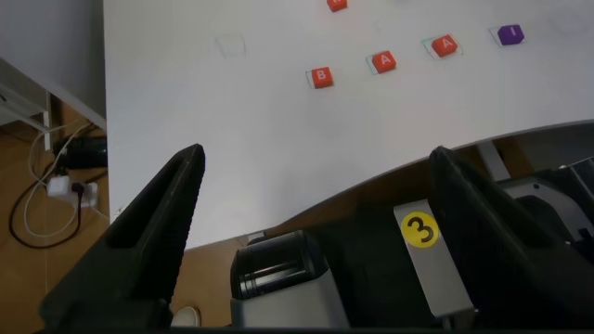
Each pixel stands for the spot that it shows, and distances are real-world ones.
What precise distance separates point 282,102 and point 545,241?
0.457 metres

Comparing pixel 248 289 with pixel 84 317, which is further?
pixel 248 289

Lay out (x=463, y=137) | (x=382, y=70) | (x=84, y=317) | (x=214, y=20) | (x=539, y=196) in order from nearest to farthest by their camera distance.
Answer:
(x=84, y=317) < (x=539, y=196) < (x=463, y=137) < (x=382, y=70) < (x=214, y=20)

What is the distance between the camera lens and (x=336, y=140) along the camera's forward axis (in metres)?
0.480

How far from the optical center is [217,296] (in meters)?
0.979

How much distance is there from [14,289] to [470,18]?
1504mm

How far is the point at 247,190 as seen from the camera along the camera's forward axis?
457 mm

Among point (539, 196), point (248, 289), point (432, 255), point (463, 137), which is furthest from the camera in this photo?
point (463, 137)

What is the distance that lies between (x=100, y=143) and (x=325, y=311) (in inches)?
44.59

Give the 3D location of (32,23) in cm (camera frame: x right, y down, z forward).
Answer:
(-42.1, -23.1, 48.2)

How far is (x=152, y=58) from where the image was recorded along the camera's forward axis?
555mm

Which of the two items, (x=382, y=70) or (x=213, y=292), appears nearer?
(x=382, y=70)

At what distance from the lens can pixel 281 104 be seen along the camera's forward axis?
1.668ft

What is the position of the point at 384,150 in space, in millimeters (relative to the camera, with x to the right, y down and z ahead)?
(146, -24, 470)

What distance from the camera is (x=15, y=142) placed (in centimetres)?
118.4

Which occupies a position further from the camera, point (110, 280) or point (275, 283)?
point (275, 283)

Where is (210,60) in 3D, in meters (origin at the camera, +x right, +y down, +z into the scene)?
(-0.149, -0.193, 0.547)

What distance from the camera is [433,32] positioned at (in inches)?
21.56

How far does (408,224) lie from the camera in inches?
15.24

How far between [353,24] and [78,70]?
536mm

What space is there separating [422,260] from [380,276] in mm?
56

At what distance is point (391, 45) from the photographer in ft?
1.775

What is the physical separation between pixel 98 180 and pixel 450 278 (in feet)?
3.835
